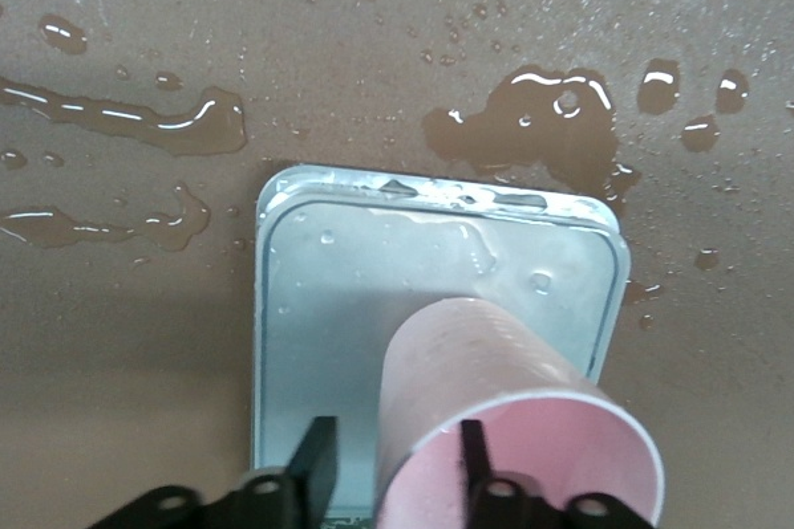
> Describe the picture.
A black gripper is at a pink cup by a pale blue, rounded rectangular object on a brown surface with scattered puddles and drops of liquid.
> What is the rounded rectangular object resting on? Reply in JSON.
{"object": "rounded rectangular object", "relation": "on", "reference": "wet brown surface"}
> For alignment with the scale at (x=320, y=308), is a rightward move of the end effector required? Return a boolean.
False
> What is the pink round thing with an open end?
It is a pink cup.
